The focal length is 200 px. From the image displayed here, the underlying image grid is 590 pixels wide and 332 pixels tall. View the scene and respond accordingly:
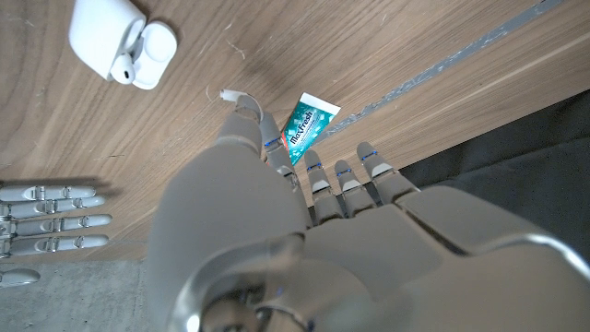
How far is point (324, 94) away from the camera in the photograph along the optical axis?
0.246 metres

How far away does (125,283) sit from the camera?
0.689 meters

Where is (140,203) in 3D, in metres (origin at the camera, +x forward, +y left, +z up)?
(0.388, 0.283, -0.055)

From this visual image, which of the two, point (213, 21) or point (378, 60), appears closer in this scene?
point (213, 21)

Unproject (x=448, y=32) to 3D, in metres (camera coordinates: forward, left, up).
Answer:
(0.209, -0.161, 0.130)

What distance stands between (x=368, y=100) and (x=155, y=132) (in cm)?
26.9

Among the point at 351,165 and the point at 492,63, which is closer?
the point at 492,63

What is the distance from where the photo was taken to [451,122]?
0.358 m

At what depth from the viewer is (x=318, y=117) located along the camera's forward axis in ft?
0.870

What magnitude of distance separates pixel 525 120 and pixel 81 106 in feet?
2.209

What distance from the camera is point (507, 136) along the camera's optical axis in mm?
395

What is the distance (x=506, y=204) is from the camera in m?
0.374

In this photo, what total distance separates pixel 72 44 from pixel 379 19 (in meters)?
0.240

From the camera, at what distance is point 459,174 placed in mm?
427

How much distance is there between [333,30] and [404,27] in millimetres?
71

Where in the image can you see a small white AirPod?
(229, 94)

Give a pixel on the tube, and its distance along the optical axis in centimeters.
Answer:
(306,128), 27.1 centimeters

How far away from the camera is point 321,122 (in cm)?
27.1

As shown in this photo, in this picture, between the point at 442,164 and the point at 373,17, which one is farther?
the point at 442,164
